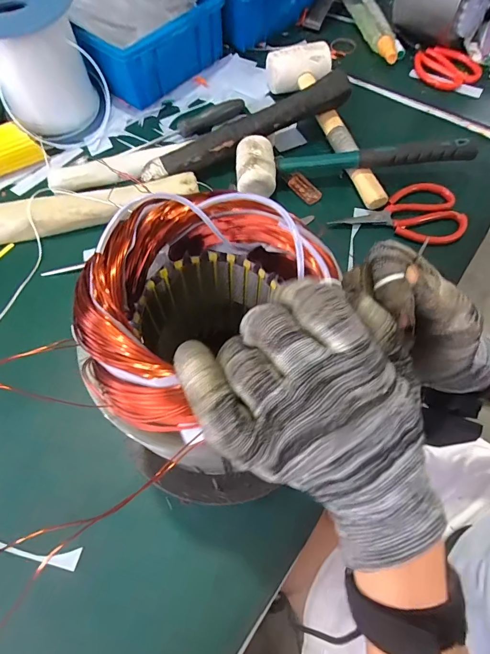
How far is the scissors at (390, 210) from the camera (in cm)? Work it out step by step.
Edges: (328, 224), (468, 221)
Actual size parallel to the image plane ≈ 17.3 cm
Apparent size = √((468 − 328)² + (224 − 221)²) = 140 px
Focal length ≈ 360 px
Distance from the camera = focal length × actual size ÷ apparent size = 360 × 17.3 ÷ 140 = 44.5 cm
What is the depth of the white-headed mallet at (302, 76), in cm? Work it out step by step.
Edges: (304, 41), (369, 210)
Actual size parallel to the image plane ≈ 24.3 cm
Apparent size = √((369 − 304)² + (210 − 41)²) = 181 px
Distance from the camera = focal length × actual size ÷ apparent size = 360 × 24.3 ÷ 181 = 48.3 cm
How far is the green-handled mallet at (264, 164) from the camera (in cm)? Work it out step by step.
Edges: (235, 152), (476, 157)
Actual size parallel to the image plane ≈ 30.6 cm
Apparent size = √((476 − 235)² + (157 − 152)²) = 241 px
Distance from the camera = focal length × actual size ÷ apparent size = 360 × 30.6 ÷ 241 = 45.7 cm
